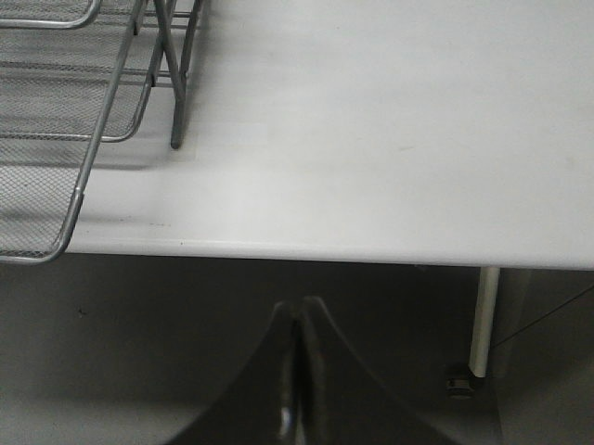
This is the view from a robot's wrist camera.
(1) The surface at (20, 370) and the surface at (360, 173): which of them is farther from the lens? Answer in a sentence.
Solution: Seen from the camera, of the surface at (20, 370) and the surface at (360, 173) the further one is the surface at (20, 370).
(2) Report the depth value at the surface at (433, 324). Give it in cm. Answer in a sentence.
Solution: The distance between the lens and the surface at (433, 324) is 115.0 cm.
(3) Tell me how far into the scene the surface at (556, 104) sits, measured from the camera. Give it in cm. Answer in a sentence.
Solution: The range from the camera to the surface at (556, 104) is 51.7 cm.
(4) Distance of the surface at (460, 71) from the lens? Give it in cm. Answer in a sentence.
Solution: From the lens, the surface at (460, 71) is about 53.9 cm away.
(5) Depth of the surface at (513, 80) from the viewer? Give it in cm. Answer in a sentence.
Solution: The photo places the surface at (513, 80) at a depth of 53.4 cm.
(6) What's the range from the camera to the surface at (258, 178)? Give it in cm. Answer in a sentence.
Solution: The z-distance from the camera to the surface at (258, 178) is 46.3 cm.
